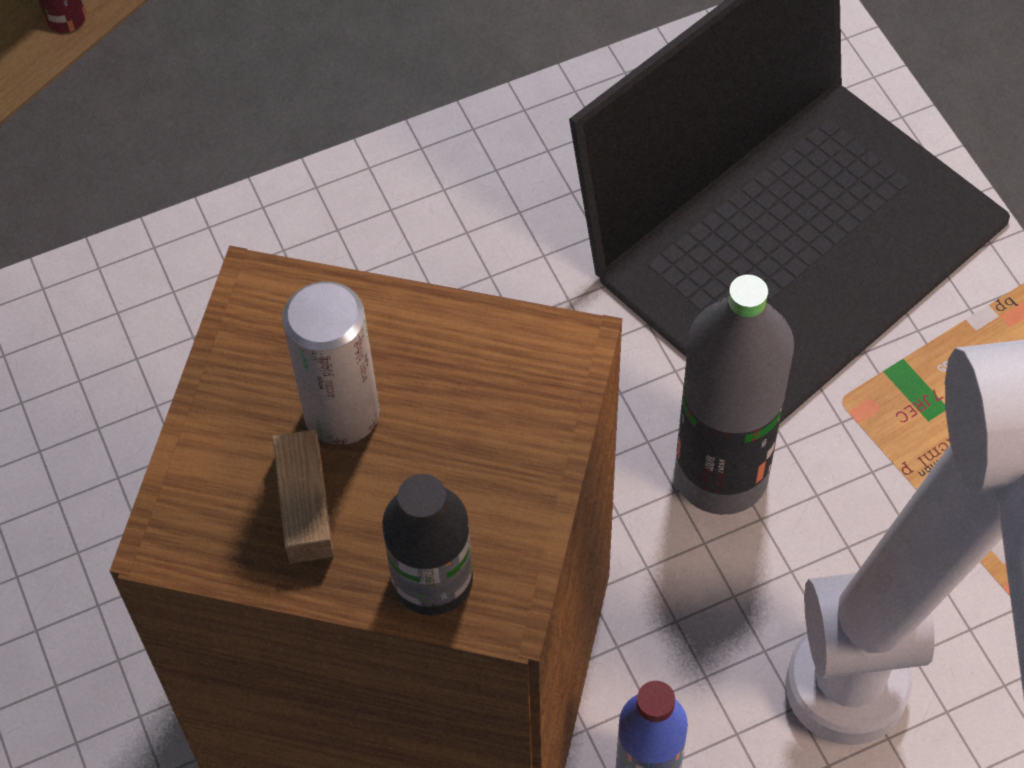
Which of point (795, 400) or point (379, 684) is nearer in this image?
point (379, 684)

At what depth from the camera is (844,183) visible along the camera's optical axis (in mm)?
2013

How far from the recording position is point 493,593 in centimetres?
132.8

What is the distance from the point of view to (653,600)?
179.8 cm

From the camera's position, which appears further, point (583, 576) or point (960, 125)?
point (960, 125)

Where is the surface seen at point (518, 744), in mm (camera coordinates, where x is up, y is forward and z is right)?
(-260, 1437, 5)

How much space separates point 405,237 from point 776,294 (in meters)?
0.375

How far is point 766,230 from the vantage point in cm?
198.5

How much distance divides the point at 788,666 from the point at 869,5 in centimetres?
182.9

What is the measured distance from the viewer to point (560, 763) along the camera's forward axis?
65.21 inches

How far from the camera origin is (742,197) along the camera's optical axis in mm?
2006

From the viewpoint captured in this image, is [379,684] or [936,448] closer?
[379,684]

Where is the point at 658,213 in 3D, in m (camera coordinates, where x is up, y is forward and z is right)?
(0.169, 1.971, 0.145)

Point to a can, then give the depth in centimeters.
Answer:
(332, 362), 128.8 centimeters

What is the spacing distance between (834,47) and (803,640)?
25.24 inches

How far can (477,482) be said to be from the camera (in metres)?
1.371

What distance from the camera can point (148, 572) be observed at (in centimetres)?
134.1

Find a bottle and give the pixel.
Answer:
(652, 729)

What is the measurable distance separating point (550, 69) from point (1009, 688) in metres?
0.806
